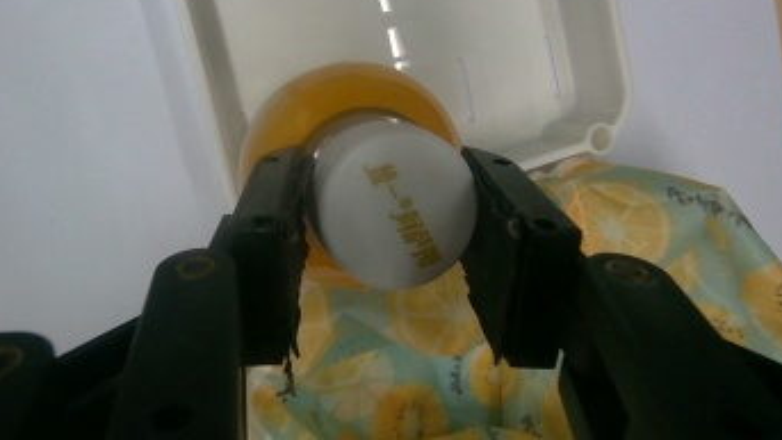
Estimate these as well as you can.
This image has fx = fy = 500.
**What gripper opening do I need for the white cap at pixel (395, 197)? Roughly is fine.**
Maybe 1 inch.

